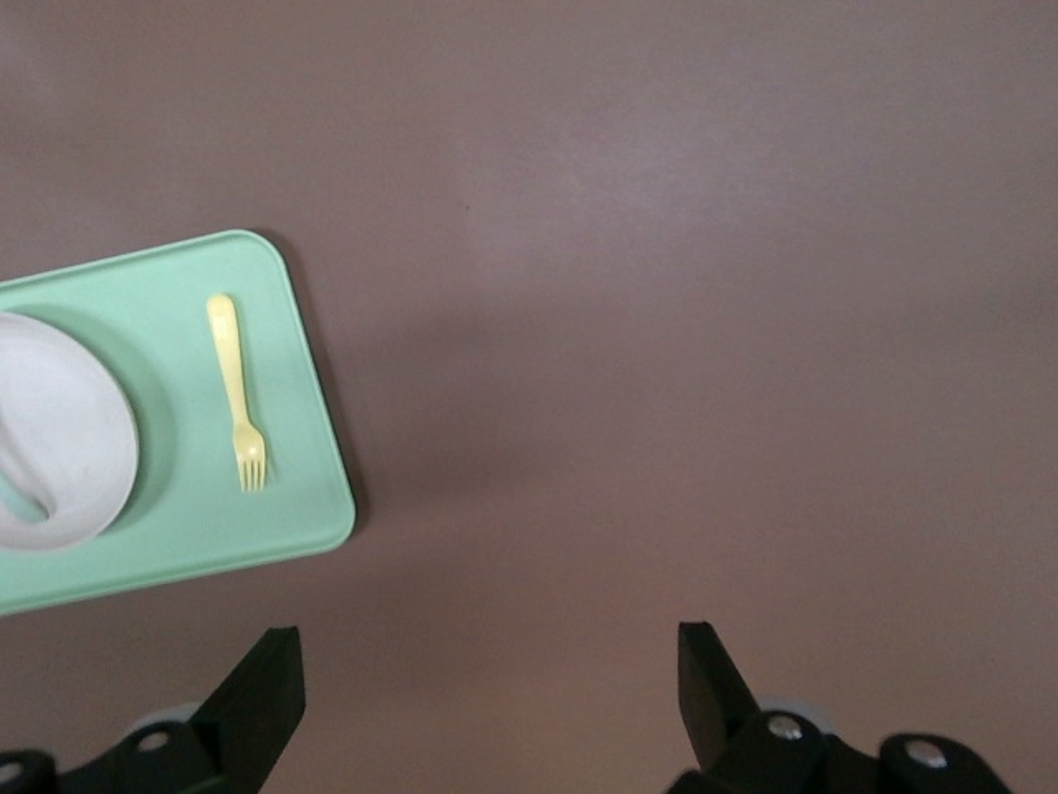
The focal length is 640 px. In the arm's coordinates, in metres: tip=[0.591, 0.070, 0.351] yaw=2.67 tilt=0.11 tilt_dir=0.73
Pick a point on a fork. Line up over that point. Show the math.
Fork: pixel (248, 439)
Where the gripper would land: (531, 378)
Offset right in the image ~ -0.230 m
Offset up in the image ~ -0.046 m
Image right, in the arm's axes = (cos(yaw), sin(yaw)) = (cos(2.67), sin(2.67)) = (-0.891, 0.454)
Image up, in the arm's axes = (-sin(yaw), cos(yaw)) = (-0.454, -0.891)
Move = offset right * image right + offset up * image up = -0.230 * (-0.891, 0.454) + (-0.046) * (-0.454, -0.891) = (0.226, -0.063) m
Goal = tip + move = (0.591, 0.070) + (0.226, -0.063) = (0.817, 0.007) m
Distance to move = sqrt(0.226**2 + (-0.063)**2) = 0.235 m
Already lined up (within 0.02 m)? 0.235 >= 0.02, so no
